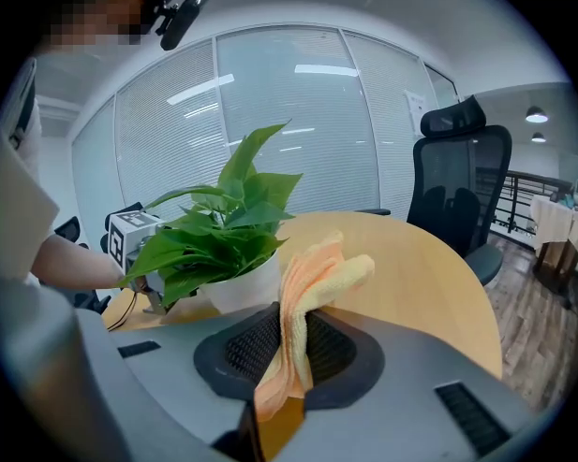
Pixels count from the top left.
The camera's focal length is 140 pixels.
Q: Distance from the spot at pixel (398, 284) to the cloth at (307, 283)?
A: ~19.5 cm
Q: Judging by depth only, is the cloth at (307, 283) nearer to the viewer than the spot at pixel (382, 147)? Reply YES or NO.
A: YES
Q: Distance of the spot at pixel (289, 151) from the lens?
A: 90.2 cm or so.
Q: Who's farther from the camera here, the spot at pixel (389, 134) or the spot at pixel (389, 298)?
A: The spot at pixel (389, 134) is deeper.
